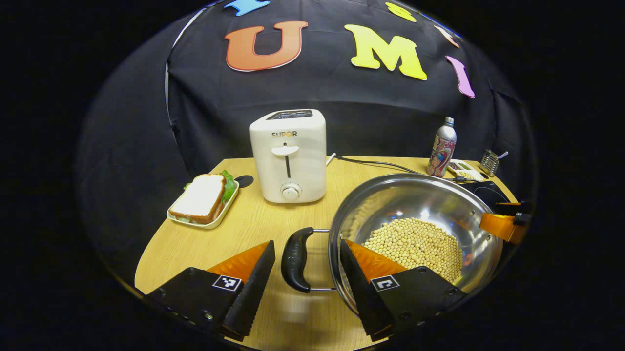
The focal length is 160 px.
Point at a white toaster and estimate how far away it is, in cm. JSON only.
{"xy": [289, 153], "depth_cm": 20.4}
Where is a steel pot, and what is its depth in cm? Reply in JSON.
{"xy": [415, 195], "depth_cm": 20.7}
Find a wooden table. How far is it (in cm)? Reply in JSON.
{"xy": [254, 219], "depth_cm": 23.3}
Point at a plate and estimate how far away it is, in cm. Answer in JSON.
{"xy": [210, 225], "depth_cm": 19.6}
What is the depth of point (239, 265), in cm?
9.0
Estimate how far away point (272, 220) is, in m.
0.234
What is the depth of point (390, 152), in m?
0.542
